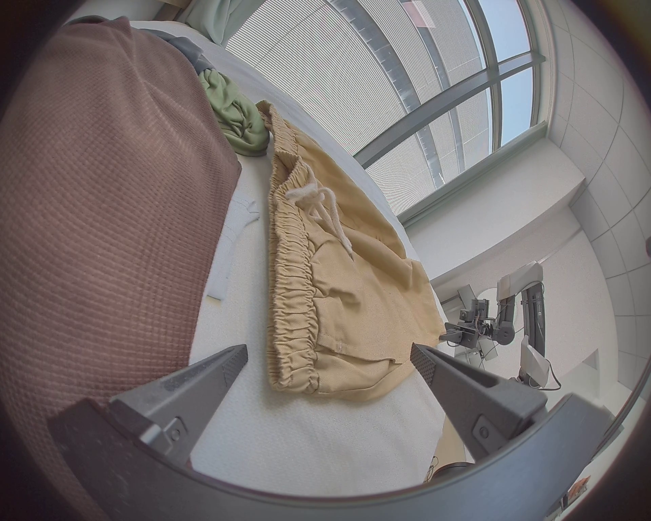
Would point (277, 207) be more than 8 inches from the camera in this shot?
No.
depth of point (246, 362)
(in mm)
Point (246, 362) sits about 78 millimetres away.
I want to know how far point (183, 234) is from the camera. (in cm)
Somewhere near 6.4 centimetres.
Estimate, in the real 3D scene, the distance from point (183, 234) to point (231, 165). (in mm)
My estimate is 88 millimetres.
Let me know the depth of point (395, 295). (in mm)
Roughly 295 millimetres.
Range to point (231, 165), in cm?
That's 12.1 centimetres.
